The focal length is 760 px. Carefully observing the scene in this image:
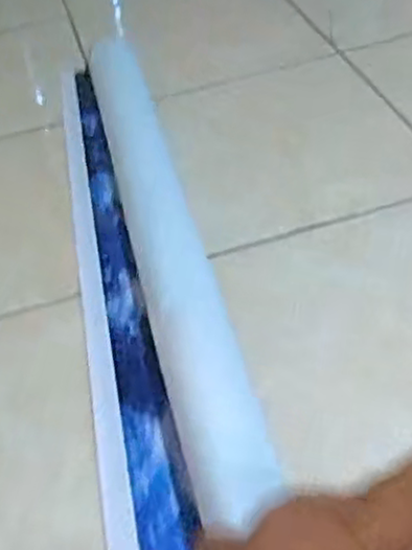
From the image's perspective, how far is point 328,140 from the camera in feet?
3.413

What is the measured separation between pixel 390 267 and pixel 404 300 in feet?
0.163

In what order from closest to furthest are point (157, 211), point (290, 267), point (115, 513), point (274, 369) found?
point (115, 513)
point (274, 369)
point (290, 267)
point (157, 211)

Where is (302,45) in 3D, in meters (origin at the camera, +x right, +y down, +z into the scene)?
(0.199, -0.472, 1.536)

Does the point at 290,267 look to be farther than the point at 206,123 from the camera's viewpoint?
No

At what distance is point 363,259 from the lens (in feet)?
2.919

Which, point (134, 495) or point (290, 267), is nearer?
point (134, 495)

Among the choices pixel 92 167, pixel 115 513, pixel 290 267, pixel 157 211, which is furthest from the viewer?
pixel 92 167

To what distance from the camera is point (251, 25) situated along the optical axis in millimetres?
1534

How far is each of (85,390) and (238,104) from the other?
48.6 cm

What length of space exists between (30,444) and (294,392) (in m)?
0.266

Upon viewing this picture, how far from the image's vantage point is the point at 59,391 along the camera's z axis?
797 millimetres

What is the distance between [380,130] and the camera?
3.486ft

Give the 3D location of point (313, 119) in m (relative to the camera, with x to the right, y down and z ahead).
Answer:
(0.152, -0.220, 1.062)

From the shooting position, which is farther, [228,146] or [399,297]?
[228,146]

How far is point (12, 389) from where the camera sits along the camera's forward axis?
81.4 cm

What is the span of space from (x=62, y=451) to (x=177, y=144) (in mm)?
469

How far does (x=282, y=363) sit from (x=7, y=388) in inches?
11.47

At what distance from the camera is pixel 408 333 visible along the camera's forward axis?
2.679 feet

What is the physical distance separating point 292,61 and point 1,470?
1.108 meters

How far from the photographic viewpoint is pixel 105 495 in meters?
0.707

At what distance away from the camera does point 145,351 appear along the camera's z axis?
0.842 metres

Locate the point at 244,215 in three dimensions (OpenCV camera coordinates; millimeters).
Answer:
(49, -76, 969)
